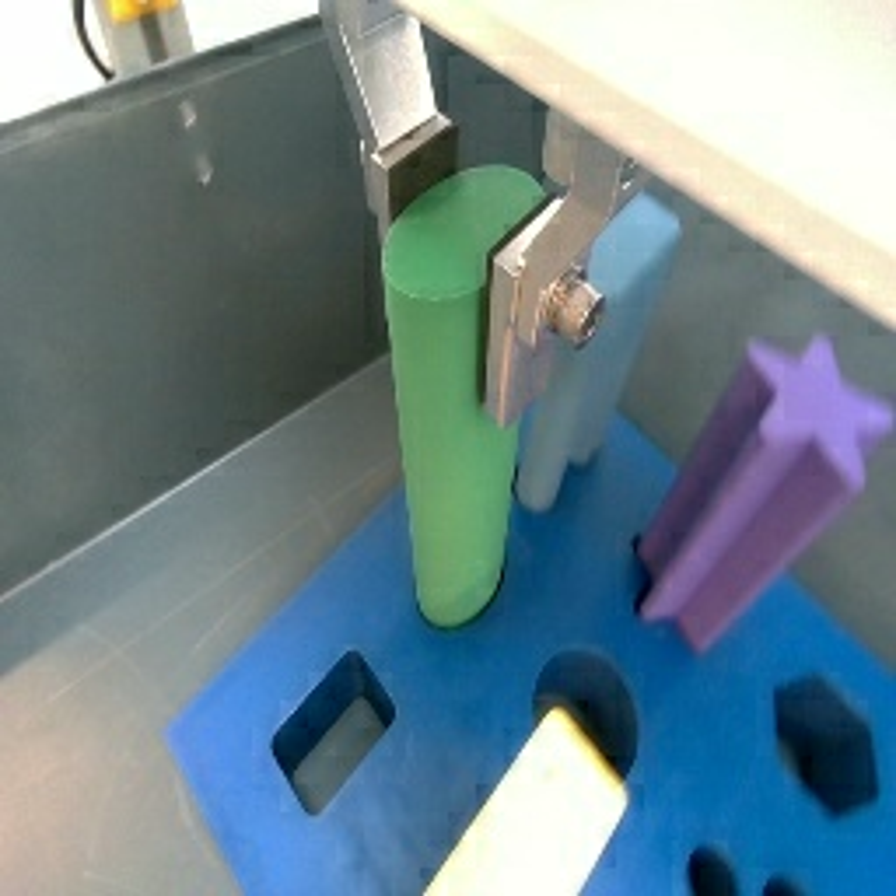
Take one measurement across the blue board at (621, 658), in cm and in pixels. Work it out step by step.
Real size: about 27.1 cm
Edge pixels: (236, 658), (869, 658)
Size in pixels = 869 - 236 = 633 px
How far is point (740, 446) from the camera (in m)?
0.184
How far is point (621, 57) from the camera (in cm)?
7.0
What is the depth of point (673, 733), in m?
0.218
